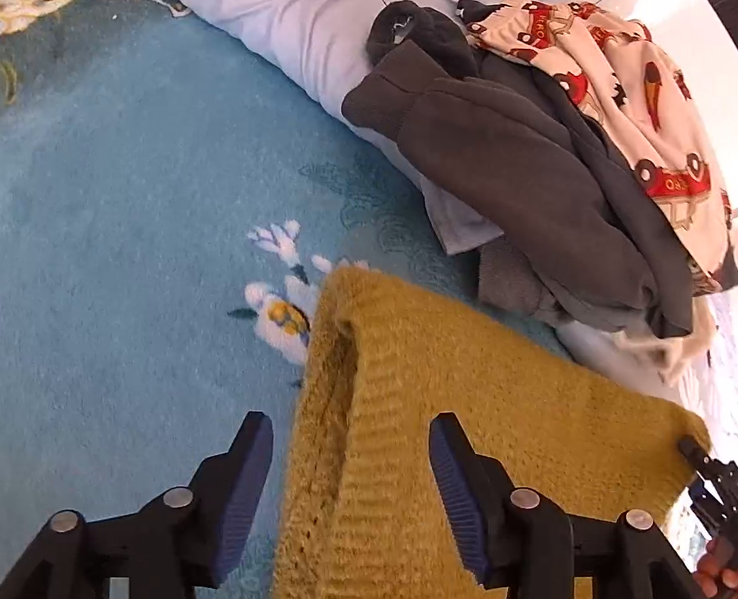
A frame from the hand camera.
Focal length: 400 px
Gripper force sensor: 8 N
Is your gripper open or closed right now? Open
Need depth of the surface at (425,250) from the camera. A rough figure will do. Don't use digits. Thirty centimetres
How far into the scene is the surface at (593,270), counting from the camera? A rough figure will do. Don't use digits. Twenty-five centimetres
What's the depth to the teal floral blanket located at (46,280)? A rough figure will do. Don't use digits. Sixteen centimetres
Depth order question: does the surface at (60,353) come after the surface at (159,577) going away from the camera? Yep
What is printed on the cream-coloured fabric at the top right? Red vehicles
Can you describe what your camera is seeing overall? A mustard-coloured knitted garment lies in front of the gripper on a blue surface with a floral design. Dark grey clothing and a cream printed fabric are piled at the upper right, next to something white. Part of another gripper is at the right edge, touching the knitted garment.
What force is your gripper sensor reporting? The gripper force sensor is reporting 8 N.
